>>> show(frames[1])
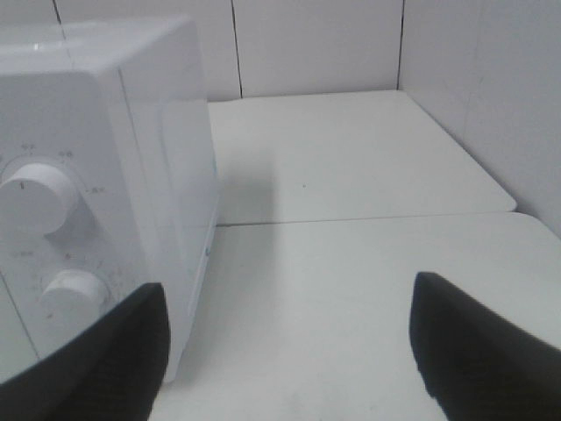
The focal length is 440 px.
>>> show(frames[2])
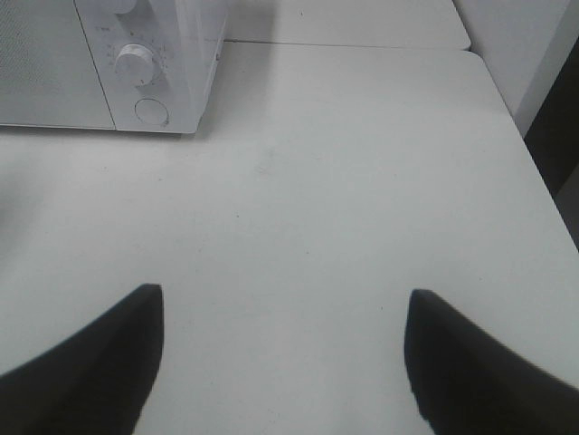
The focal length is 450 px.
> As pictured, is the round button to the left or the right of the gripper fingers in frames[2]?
left
